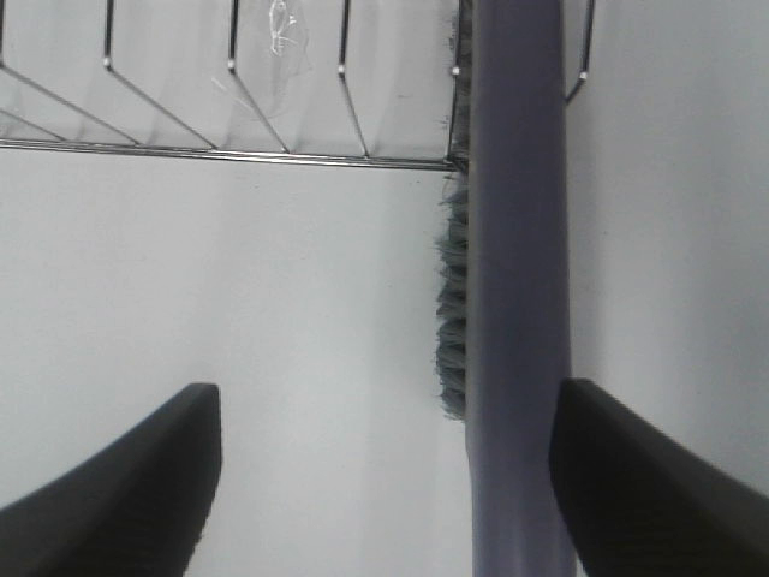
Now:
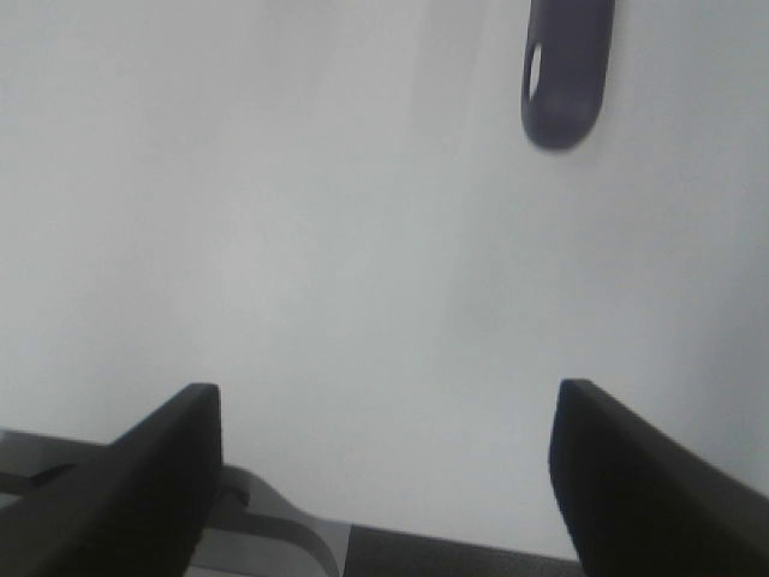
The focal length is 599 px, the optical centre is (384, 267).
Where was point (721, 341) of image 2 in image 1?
out of view
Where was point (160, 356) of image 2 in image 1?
out of view
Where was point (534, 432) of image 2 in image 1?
out of view
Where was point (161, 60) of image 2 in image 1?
hidden
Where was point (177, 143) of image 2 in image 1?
out of view
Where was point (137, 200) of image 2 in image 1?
out of view
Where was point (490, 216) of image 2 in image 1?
out of view
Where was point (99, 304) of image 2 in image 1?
out of view
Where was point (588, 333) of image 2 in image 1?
out of view
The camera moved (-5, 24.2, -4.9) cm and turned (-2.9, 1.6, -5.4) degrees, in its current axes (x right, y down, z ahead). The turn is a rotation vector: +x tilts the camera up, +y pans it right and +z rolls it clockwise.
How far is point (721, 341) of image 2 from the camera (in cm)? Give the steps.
In image 1: out of view, so can't triangulate
Depth ≈ 36.0 cm
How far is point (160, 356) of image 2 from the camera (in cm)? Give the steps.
In image 1: out of view, so can't triangulate
Depth ≈ 37.3 cm
